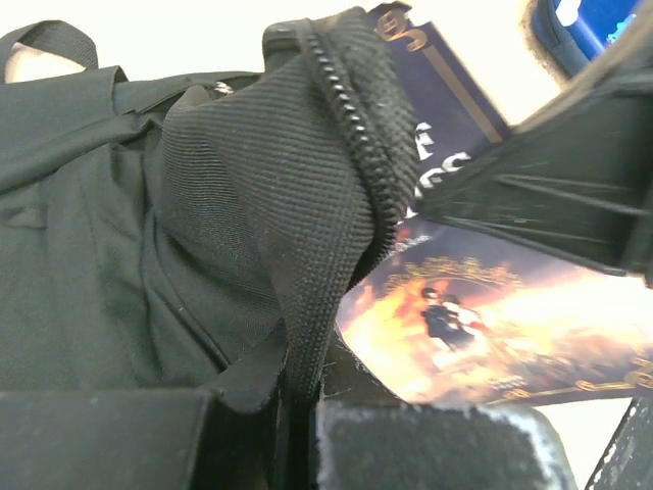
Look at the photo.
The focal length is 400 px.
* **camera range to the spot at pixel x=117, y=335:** 24.3 cm
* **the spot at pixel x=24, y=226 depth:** 25.1 cm
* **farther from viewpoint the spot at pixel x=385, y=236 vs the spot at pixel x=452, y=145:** the spot at pixel x=452, y=145
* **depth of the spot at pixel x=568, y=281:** 17.1 cm
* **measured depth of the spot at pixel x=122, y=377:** 23.7 cm
